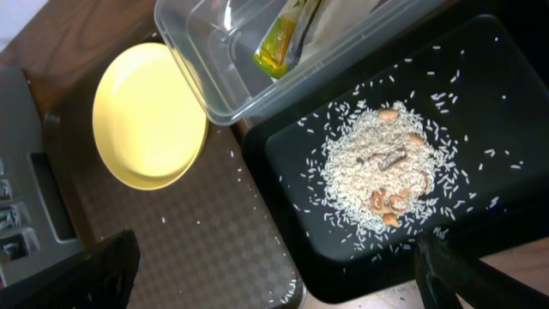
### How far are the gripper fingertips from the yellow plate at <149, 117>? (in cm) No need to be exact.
33 centimetres

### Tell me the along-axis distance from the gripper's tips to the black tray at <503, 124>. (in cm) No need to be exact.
15 centimetres

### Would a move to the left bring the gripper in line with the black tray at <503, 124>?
nope

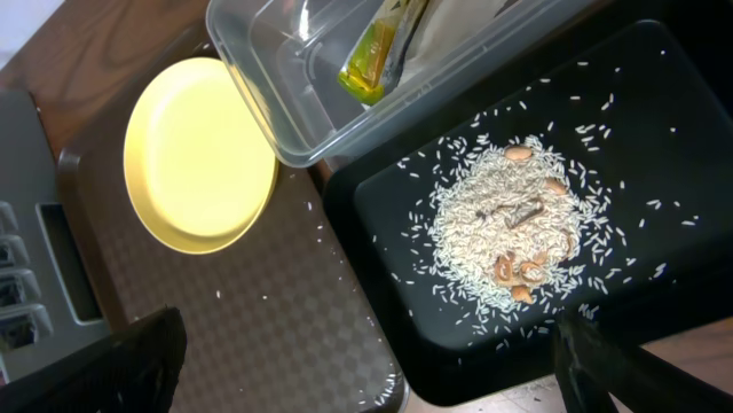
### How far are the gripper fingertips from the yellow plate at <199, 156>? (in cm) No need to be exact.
33 centimetres

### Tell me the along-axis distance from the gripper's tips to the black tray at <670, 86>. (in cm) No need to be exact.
18 centimetres

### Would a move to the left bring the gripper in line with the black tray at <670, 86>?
nope

